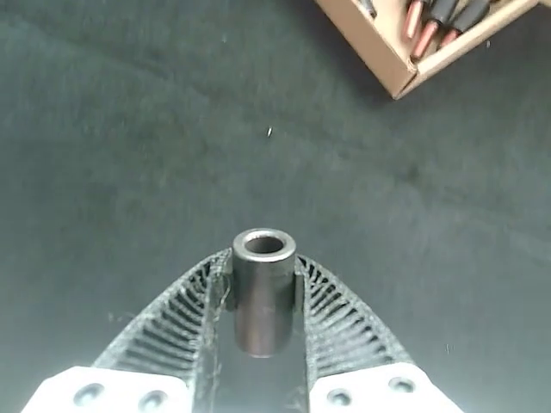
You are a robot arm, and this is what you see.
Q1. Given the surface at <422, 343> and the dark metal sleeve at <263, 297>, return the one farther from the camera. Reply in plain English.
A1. In this photo, of the surface at <422, 343> and the dark metal sleeve at <263, 297>, the more distant one is the surface at <422, 343>.

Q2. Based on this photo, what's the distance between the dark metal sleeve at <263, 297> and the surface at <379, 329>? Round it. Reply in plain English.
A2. From the dark metal sleeve at <263, 297> to the surface at <379, 329> it is 4 centimetres.

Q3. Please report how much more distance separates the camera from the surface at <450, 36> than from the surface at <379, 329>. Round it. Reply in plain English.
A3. The difference in camera distance, the surface at <450, 36> minus the surface at <379, 329>, is 20 centimetres.

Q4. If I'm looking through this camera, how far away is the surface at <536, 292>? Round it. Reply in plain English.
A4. From the look of it, the surface at <536, 292> is 28 centimetres from the camera.

